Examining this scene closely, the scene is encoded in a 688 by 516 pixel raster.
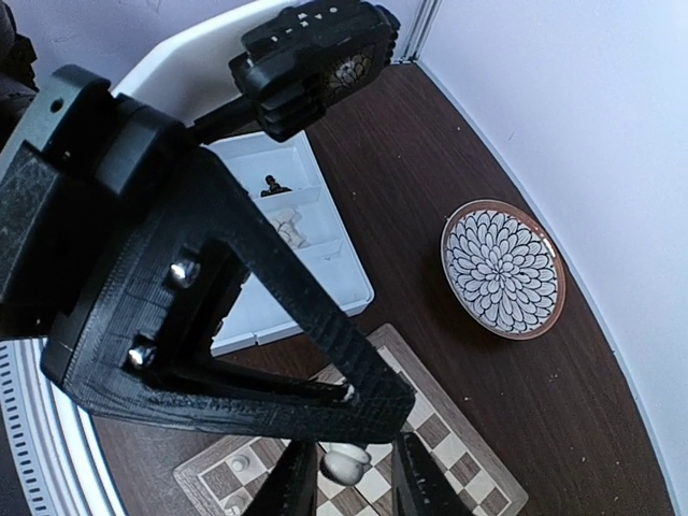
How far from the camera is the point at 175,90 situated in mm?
88

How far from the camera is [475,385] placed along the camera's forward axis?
0.414 metres

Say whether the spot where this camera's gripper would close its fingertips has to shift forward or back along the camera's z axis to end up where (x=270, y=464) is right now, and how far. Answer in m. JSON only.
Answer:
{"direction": "forward", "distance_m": 0.218}

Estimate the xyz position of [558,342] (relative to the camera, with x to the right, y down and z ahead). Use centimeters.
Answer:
(30.6, 12.8, 46.6)

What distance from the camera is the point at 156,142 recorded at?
6.0cm

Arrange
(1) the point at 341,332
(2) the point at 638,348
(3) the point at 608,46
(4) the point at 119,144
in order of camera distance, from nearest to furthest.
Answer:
(4) the point at 119,144
(1) the point at 341,332
(3) the point at 608,46
(2) the point at 638,348

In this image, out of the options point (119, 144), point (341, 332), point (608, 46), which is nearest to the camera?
point (119, 144)

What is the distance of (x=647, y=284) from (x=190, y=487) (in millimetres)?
652

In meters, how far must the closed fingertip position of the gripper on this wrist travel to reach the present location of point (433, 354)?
0.351

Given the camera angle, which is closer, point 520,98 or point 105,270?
point 105,270

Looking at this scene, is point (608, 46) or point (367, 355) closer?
point (367, 355)

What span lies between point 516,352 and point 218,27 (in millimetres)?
487

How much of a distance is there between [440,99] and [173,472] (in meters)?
0.723

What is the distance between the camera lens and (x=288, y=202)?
458 mm

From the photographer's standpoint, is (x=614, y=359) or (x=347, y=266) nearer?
(x=347, y=266)

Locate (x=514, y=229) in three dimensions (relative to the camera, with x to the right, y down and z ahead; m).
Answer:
(0.249, -0.039, 0.513)

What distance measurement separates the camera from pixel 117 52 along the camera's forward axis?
1.429 ft

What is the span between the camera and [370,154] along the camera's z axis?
543 mm

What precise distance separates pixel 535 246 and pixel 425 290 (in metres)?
0.200

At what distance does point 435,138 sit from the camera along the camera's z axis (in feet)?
1.949

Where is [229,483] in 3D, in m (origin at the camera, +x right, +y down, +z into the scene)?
(-0.116, 0.221, 0.293)

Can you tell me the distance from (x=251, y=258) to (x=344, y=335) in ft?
0.090

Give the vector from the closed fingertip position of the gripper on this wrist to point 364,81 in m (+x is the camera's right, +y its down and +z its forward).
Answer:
(0.004, -0.118, 0.031)

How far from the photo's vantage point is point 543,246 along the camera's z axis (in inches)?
19.70

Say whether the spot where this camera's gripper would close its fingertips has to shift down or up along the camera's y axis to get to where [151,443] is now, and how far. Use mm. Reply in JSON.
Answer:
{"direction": "down", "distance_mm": 144}

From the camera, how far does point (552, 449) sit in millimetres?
391

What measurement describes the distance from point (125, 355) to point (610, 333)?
2.211 ft
